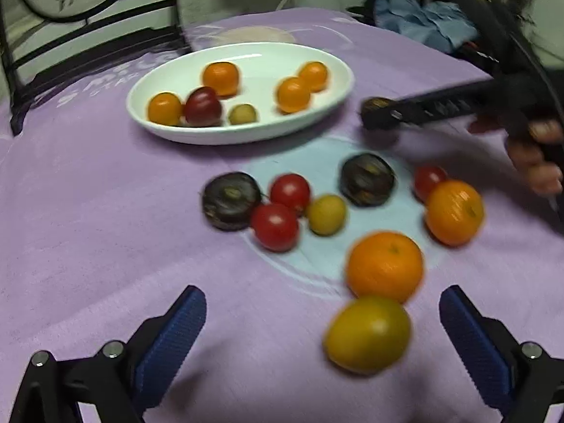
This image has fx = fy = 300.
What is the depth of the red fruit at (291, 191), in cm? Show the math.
Actual size ≈ 2.7 cm
Edge pixels: (273, 182), (310, 201)
Apparent size = √((310 - 273)² + (201 - 182)²) = 42 px
Depth = focal length × actual size / apparent size = 300 × 2.7 / 42 = 19.3 cm
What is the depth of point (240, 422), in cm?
10.8
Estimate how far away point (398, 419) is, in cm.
11.2
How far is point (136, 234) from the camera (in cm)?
17.7
